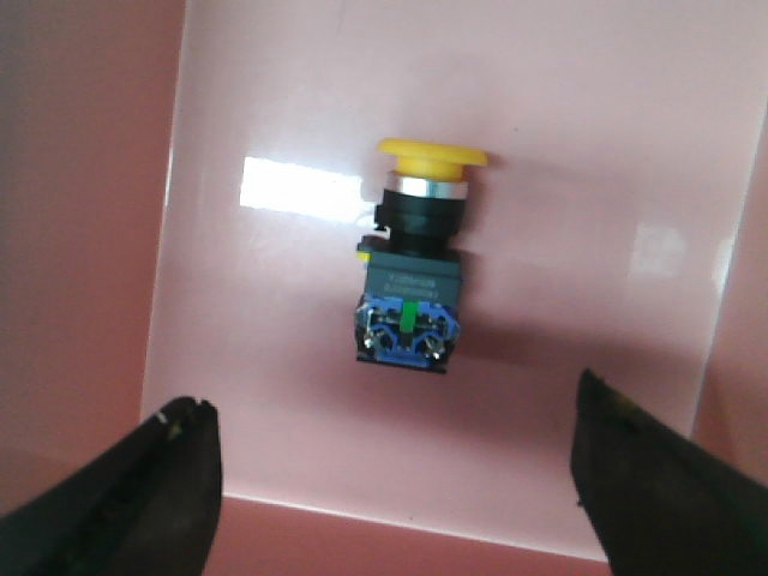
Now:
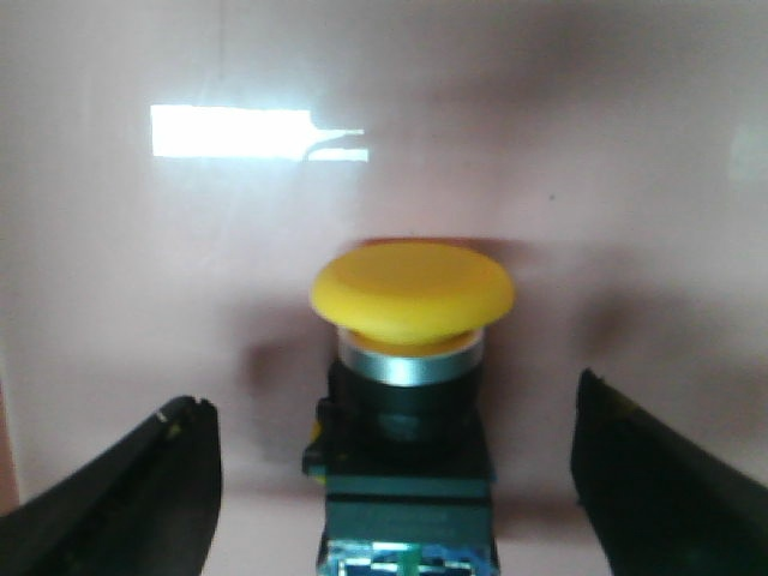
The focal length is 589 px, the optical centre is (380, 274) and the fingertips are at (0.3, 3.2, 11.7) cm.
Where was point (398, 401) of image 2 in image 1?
[416, 206]
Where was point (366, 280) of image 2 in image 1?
[407, 136]
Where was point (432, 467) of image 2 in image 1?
[430, 255]
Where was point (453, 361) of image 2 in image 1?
[449, 189]
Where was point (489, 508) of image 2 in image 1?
[459, 281]
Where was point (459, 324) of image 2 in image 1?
[456, 159]
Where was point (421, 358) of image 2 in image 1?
[433, 181]
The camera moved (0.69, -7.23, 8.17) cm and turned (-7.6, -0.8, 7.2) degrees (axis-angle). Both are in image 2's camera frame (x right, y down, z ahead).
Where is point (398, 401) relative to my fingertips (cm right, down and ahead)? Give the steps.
Match in image 1: (416, 206)
Lens distortion: small
With the camera's turn undone = (416, 206) rotated by (7.6, 0.8, -7.2) degrees = (411, 121)
Parallax in y = 121 - 401 = -280 px
Pixels from centre = 121 - 274 = -153 px
Depth = (focal length * move down - pixels from centre * move ahead) / parallax = (589 * (-7.23) - (-153) * 8.17) / (-280) = (-4258.47 - (-1250.01)) / (-280) = -3008.46 / (-280) = 10.7 cm
Right of the camera = (x - centre x) * depth / focal length = (398 - 380) * 10.7 / 589 = 0.3 cm
Down from the camera = (y - centre y) * depth / focal length = (401 - 274) * 10.7 / 589 = 2.3 cm
Offset = (right, down, depth) - fingertips = (0.3, 2.3, 10.7) - (0.3, 3.2, 11.7) = (0.0, -0.9, -1.0) cm
Between the fingers? maybe
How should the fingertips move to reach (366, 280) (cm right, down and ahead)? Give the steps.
Match in image 1: (407, 136)
Lens distortion: small
With the camera's turn undone = (407, 136) rotated by (7.6, 0.8, -7.2) degrees = (393, 48)
Parallax in y = 48 - 280 = -232 px
Pixels from centre = 48 - 274 = -226 px
Depth = (focal length * move down - pixels from centre * move ahead) / parallax = (589 * (-7.23) - (-226) * 8.17) / (-232) = (-4258.47 - (-1846.42)) / (-232) = -2412.05 / (-232) = 10.4 cm
Right of the camera = (x - centre x) * depth / focal length = (366 - 380) * 10.4 / 589 = -0.2 cm
Down from the camera = (y - centre y) * depth / focal length = (280 - 274) * 10.4 / 589 = 0.1 cm
Offset = (right, down, depth) - fingertips = (-0.2, 0.1, 10.4) - (0.3, 3.2, 11.7) = (-0.5, -3.1, -1.3) cm
Between the fingers? no
